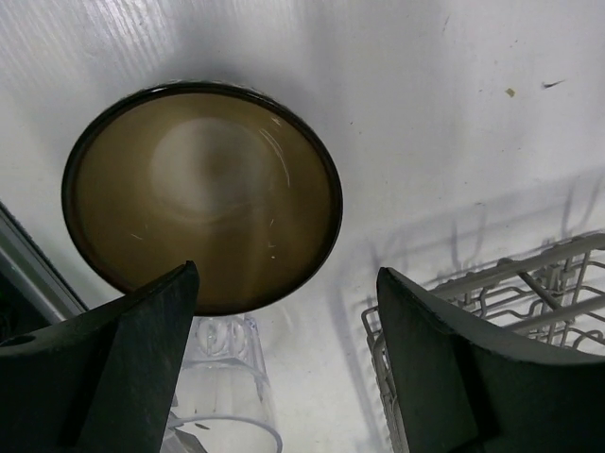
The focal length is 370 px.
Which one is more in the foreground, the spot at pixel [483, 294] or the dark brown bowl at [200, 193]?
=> the dark brown bowl at [200, 193]
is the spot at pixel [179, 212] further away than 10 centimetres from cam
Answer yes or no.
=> yes
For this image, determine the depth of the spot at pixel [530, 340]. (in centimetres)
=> 8 centimetres
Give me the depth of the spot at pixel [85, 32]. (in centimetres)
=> 16 centimetres
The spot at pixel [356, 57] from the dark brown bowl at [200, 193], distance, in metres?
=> 0.11 metres
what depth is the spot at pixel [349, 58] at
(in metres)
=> 0.18 metres
